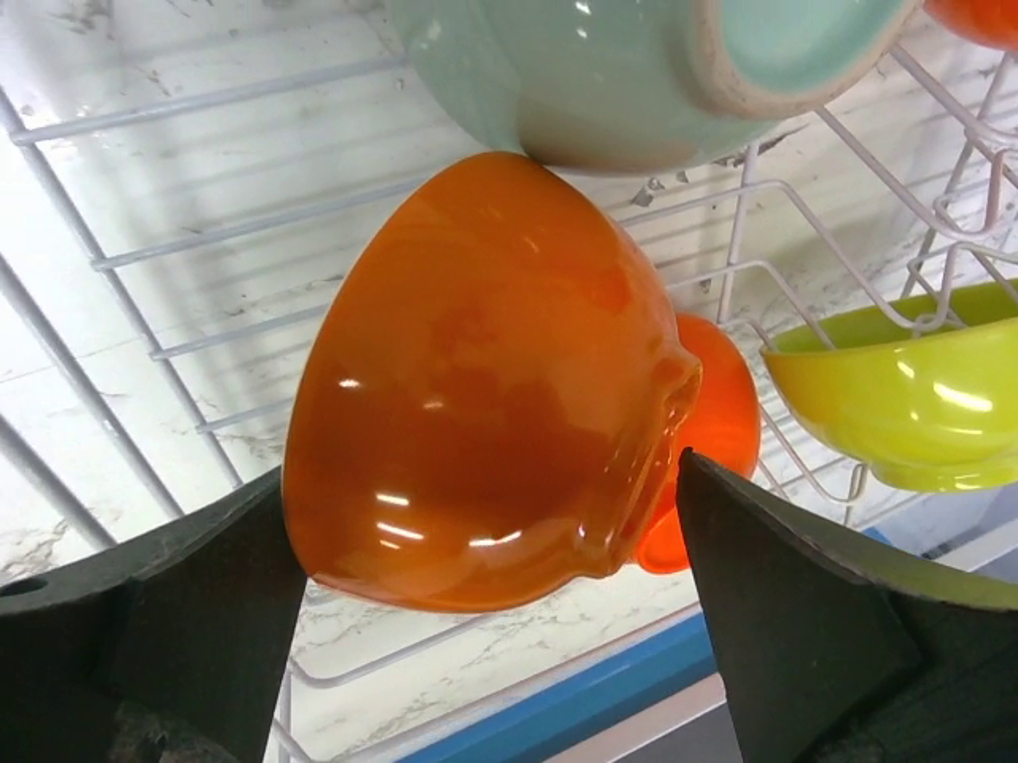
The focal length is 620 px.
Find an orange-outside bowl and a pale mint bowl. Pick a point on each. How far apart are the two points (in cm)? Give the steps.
Orange-outside bowl: at (477, 390), depth ~ 11.0 cm
Pale mint bowl: at (637, 80), depth ~ 10.6 cm
Gap in the image plane ~ 6.0 cm
Depth gap = 11.0 - 10.6 = 0.4 cm
Total distance = sqrt(gap in the image plane**2 + depth gap**2) = sqrt(6.0**2 + 0.4**2) = 6.0 cm
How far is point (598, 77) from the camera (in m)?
0.11
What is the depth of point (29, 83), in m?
0.14
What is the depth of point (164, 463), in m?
0.21
